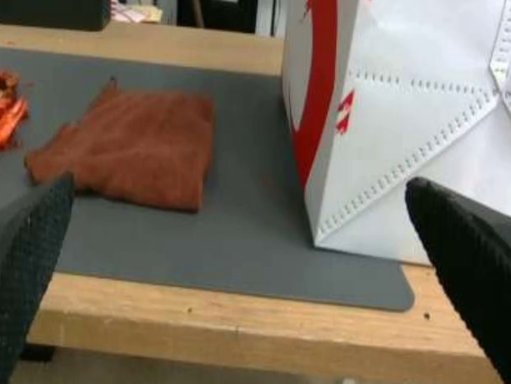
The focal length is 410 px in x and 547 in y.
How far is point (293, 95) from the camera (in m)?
0.365
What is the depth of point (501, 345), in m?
0.088
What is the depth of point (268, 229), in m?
0.302
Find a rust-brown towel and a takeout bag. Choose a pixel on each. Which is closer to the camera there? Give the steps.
Rust-brown towel: pixel (140, 147), depth ≈ 35.7 cm
Takeout bag: pixel (443, 55), depth ≈ 24.3 cm
Compare the depths: 24.3 < 35.7
Answer: takeout bag
